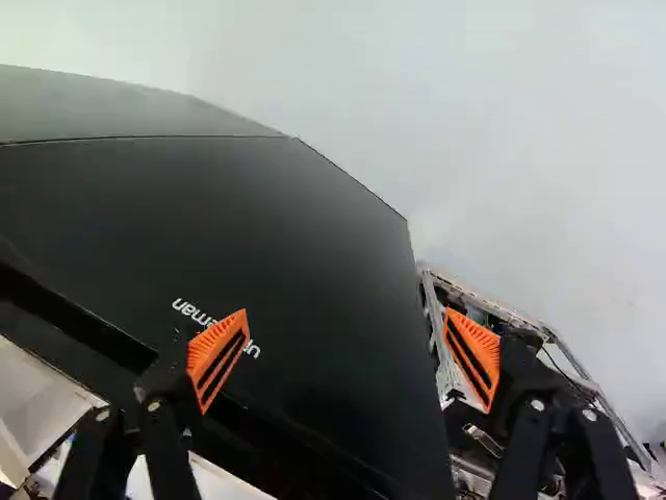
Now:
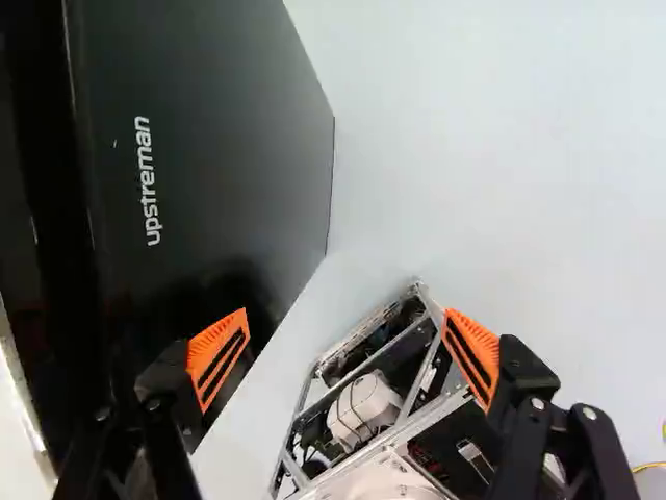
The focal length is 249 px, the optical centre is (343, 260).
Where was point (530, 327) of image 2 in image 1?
[557, 279]
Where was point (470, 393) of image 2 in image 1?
[451, 397]
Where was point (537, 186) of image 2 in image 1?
[528, 136]
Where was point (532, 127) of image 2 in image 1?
[504, 74]
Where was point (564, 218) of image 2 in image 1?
[569, 159]
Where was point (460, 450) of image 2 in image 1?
[466, 431]
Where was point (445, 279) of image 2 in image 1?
[454, 256]
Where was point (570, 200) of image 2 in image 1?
[572, 137]
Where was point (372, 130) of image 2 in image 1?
[336, 141]
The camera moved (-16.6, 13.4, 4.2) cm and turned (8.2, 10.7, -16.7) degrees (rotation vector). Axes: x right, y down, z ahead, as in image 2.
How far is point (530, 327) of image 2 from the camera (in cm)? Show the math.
In image 1: (557, 279)
Lens distortion: small
With the camera's turn undone = (557, 279) rotated by (-8.2, -10.7, 16.7) degrees = (476, 360)
Parallax in x = 476 - 530 = -54 px
Pixels from centre = 476 - 343 = 133 px
Depth = (focal length · move right - pixels from centre · move ahead) / parallax = (249 · (-16.6) - 133 · 4.2) / (-54) = (-4133.4 - 558.6) / (-54) = -4692 / (-54) = 86.9 cm
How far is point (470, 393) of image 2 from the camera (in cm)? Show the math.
In image 1: (451, 397)
Lens distortion: small
With the camera's turn undone = (451, 397) rotated by (-8.2, -10.7, 16.7) degrees = (358, 460)
Parallax in x = 358 - 470 = -112 px
Pixels from centre = 358 - 343 = 15 px
Depth = (focal length · move right - pixels from centre · move ahead) / parallax = (249 · (-16.6) - 15 · 4.2) / (-112) = (-4133.4 - 63) / (-112) = -4196.4 / (-112) = 37.5 cm
